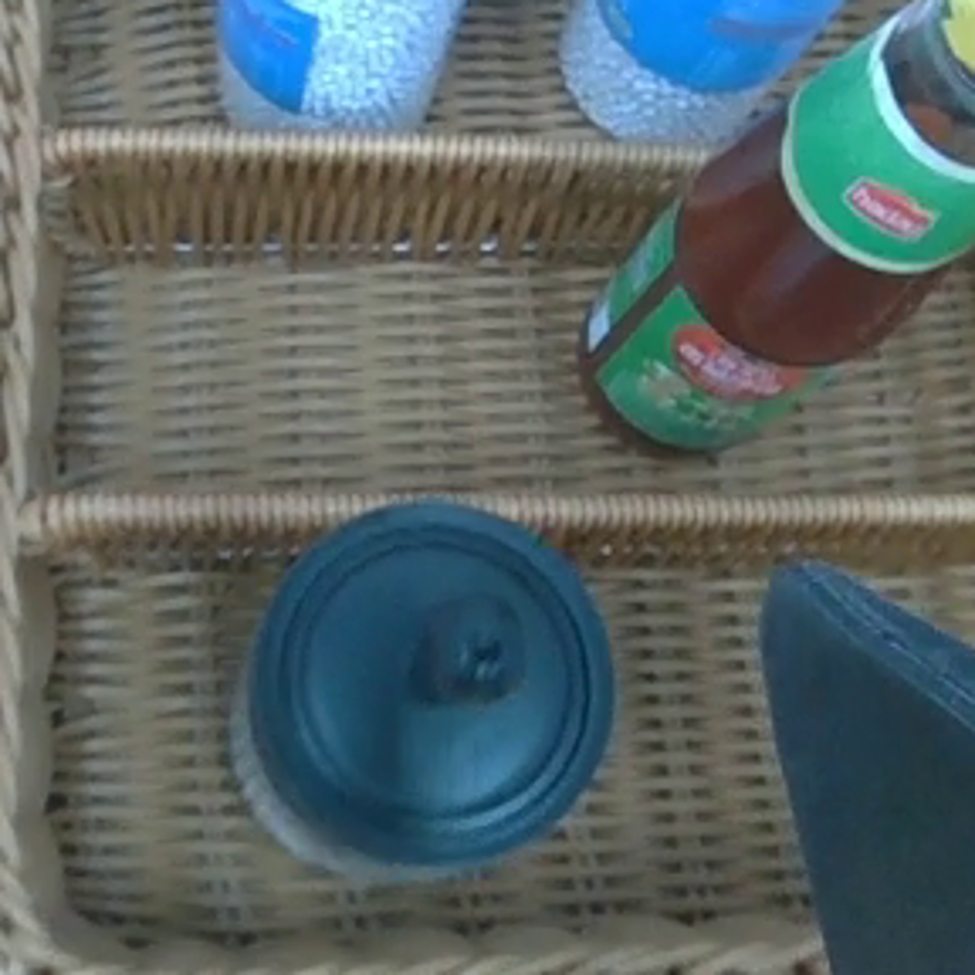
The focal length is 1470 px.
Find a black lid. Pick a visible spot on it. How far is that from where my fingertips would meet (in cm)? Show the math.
Where the fingertips would meet: at (357, 583), depth ≈ 14.9 cm
Black lid: at (431, 675), depth ≈ 24.2 cm
Forward = object depth - fingertip depth = 24.2 - 14.9 = 9.3 cm
Right of the fingertips ≈ 1.2 cm
Down from the fingertips ≈ 2.7 cm
Total distance = sqrt(forward^2 + right^2 + down^2) = sqrt(9.3^2 + 1.2^2 + 2.7^2) = 9.8 cm
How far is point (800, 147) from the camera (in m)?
0.260
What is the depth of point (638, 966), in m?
0.293
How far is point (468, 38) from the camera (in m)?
0.414
